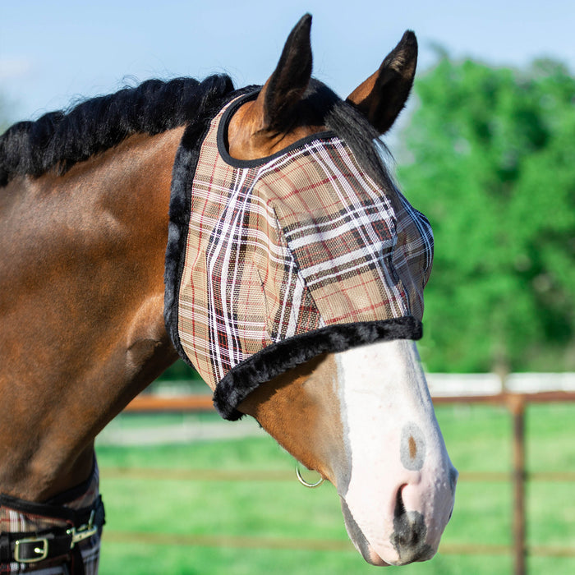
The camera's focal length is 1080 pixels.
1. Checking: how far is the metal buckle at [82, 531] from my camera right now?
1.58 m
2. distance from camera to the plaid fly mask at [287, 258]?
1.31 m
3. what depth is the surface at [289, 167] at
1.34 m
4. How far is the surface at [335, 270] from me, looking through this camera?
1.30 m
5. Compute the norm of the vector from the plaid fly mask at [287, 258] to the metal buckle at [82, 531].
0.56 m
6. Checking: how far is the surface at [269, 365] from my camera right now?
1.33 m
